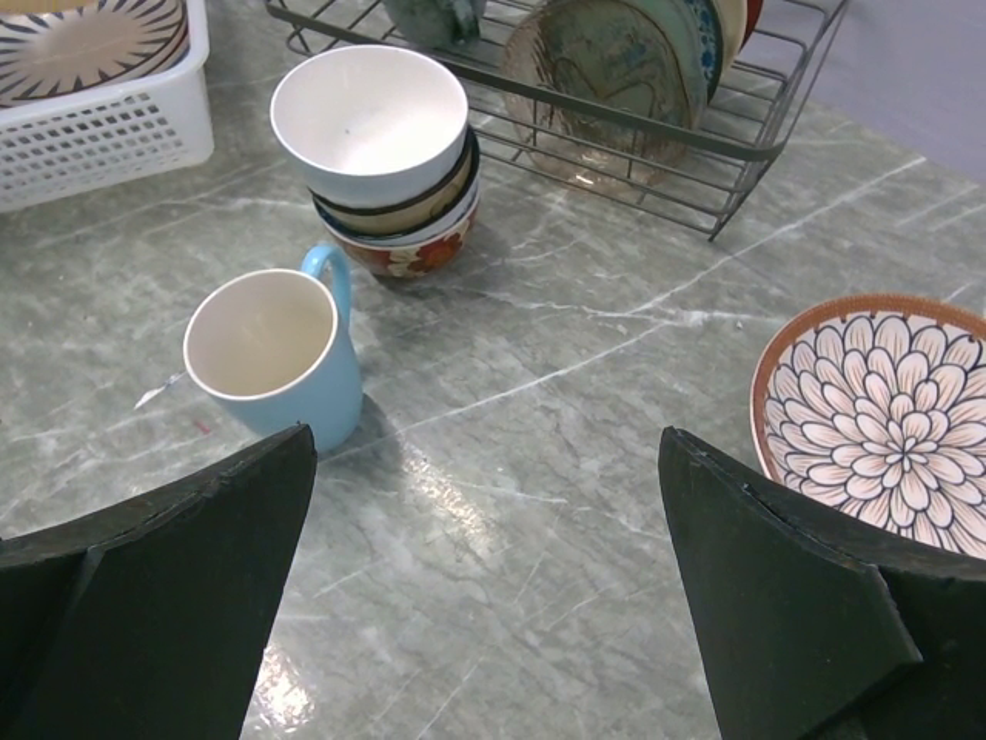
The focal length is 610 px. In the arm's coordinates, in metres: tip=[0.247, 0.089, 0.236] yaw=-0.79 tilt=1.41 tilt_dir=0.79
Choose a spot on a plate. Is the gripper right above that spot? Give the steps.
Plate: pixel (868, 407)
Spot straight below the gripper: (510, 603)
Gap right in the image ≈ 0.231 m
Gap up in the image ≈ 0.118 m
Image right, in the arm's axes = (cos(yaw), sin(yaw)) = (cos(-0.79), sin(-0.79)) = (0.704, -0.710)
Image up, in the arm's axes = (-sin(yaw), cos(yaw)) = (0.710, 0.704)
Move = gap right × image right + gap up × image up = 0.231 × (0.704, -0.710) + 0.118 × (0.710, 0.704) = (0.246, -0.081) m
New position = tip + move = (0.247, 0.089) + (0.246, -0.081) = (0.493, 0.008) m
Length of the move = √(0.246² + (-0.081)²) = 0.259 m
Lined up (within 0.02 m)? 0.259 ≥ 0.02, so no
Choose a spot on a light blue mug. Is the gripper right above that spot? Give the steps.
Light blue mug: pixel (268, 346)
Spot straight below the gripper: (510, 603)
Gap right in the image ≈ -0.145 m
Gap up in the image ≈ 0.135 m
Image right, in the arm's axes = (cos(yaw), sin(yaw)) = (cos(-0.79), sin(-0.79)) = (0.704, -0.710)
Image up, in the arm's axes = (-sin(yaw), cos(yaw)) = (0.710, 0.704)
Move = gap right × image right + gap up × image up = -0.145 × (0.704, -0.710) + 0.135 × (0.710, 0.704) = (-0.006, 0.198) m
New position = tip + move = (0.247, 0.089) + (-0.006, 0.198) = (0.241, 0.287) m
Length of the move = √((-0.006)² + 0.198²) = 0.198 m
Lined up (within 0.02 m)? 0.198 ≥ 0.02, so no
